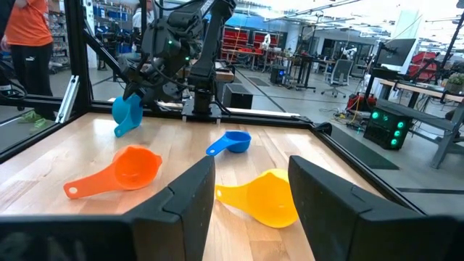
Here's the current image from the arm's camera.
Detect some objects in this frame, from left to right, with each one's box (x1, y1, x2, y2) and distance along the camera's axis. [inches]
- orange measuring cup: [64, 145, 162, 199]; 15.4 in
- blue measuring cup: [206, 130, 252, 156]; 21.5 in
- yellow measuring cup: [215, 169, 298, 228]; 13.6 in
- black computer tower: [270, 66, 285, 84]; 215.3 in
- gray office chair: [321, 59, 353, 98]; 208.7 in
- black computer tower: [364, 107, 412, 150]; 133.4 in
- black monitor: [377, 38, 415, 66]; 127.9 in

